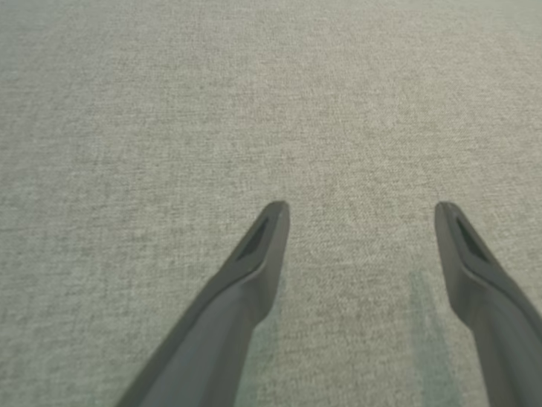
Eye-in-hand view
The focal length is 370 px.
**ok so the point at [526, 336] and the point at [293, 254], which one is further away from the camera in this shot
Tell me briefly.**
I'd go with the point at [293, 254].

**ok so the point at [239, 19] and the point at [192, 270], which one is further away from the camera in this shot
Tell me briefly.**
I'd go with the point at [239, 19].

**i need the depth for the point at [362, 311]
Tell me briefly.**
I'd say 10.6 cm.

**i need the depth for the point at [368, 292]
Tell me briefly.**
Roughly 10.9 cm.

**Give me the depth of the point at [76, 373]. Tell me briefly.**
10.2 cm from the camera.

**Give the 3D distance separating the point at [239, 19] and the point at [362, 311]. Tell me briefly.**
roughly 19.1 cm

